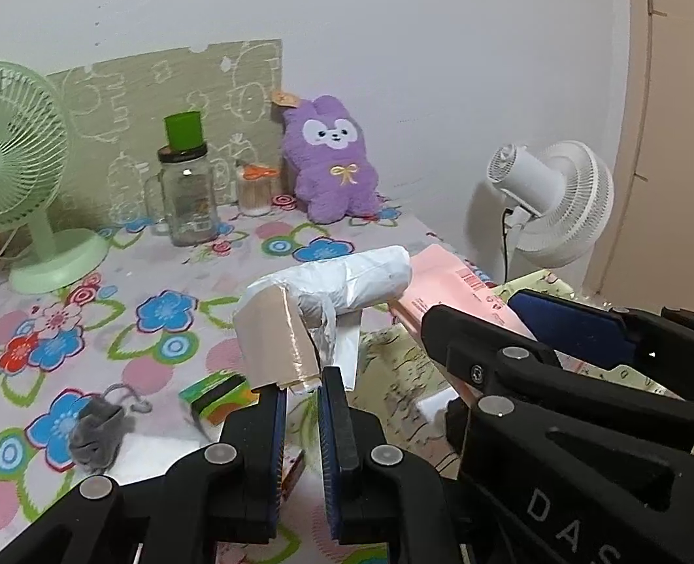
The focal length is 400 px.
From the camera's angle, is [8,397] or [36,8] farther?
[36,8]

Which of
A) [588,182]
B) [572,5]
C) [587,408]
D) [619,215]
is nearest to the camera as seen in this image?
[587,408]

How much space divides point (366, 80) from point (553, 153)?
445mm

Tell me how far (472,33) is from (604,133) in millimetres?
625

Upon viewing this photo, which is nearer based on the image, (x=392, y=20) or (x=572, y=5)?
(x=392, y=20)

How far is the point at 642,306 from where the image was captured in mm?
1033

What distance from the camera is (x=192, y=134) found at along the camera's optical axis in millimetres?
478

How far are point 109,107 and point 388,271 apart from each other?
60.5 cm

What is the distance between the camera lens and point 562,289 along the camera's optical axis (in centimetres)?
30.6

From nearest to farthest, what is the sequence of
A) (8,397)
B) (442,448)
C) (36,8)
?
(442,448)
(8,397)
(36,8)

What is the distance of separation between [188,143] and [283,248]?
0.636 ft

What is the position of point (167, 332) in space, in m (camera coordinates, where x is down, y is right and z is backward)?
(0.054, -0.187, -0.391)

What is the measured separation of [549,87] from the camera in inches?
33.04

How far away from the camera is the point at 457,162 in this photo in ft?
2.77

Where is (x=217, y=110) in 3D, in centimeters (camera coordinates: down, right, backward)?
(-28.3, -20.6, -59.4)

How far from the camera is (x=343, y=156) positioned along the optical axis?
1.962 feet

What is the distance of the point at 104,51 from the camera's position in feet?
1.52

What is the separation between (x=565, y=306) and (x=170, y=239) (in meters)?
0.56

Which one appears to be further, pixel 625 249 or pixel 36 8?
pixel 625 249

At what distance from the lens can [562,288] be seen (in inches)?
12.06

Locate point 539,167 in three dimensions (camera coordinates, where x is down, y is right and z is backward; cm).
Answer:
(-22.3, 39.2, -72.0)

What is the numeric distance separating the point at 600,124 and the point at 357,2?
0.85m

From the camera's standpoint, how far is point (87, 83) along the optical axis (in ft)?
1.56
